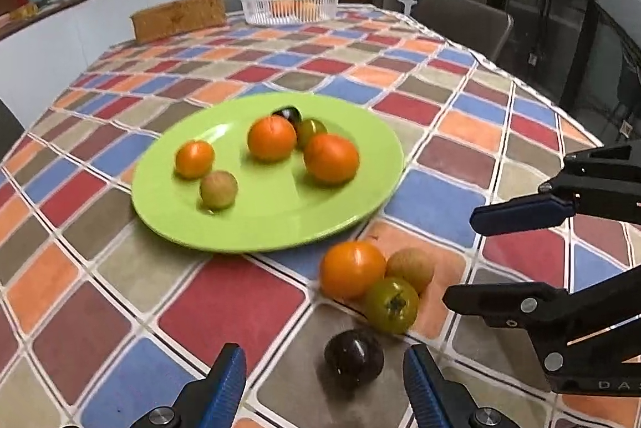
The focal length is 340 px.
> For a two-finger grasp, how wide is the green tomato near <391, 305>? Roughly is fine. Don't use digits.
three centimetres
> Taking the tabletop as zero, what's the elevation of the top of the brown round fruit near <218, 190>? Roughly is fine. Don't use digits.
three centimetres
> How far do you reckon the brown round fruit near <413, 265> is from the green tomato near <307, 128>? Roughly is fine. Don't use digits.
sixteen centimetres
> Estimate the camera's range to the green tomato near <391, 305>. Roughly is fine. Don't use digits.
seventeen centimetres
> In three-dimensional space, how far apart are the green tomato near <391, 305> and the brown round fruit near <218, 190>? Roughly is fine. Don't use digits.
fourteen centimetres
